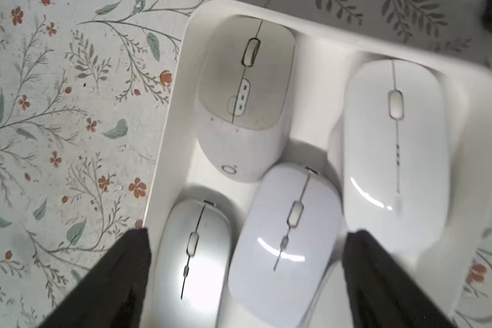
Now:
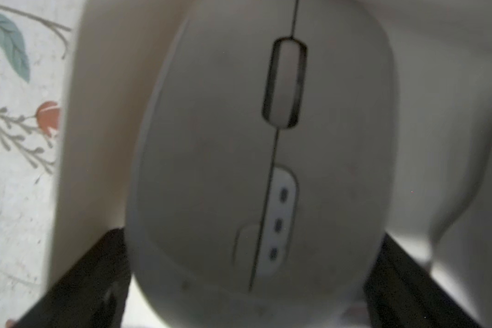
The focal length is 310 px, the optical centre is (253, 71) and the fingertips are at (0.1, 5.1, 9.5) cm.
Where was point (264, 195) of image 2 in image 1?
[238, 87]
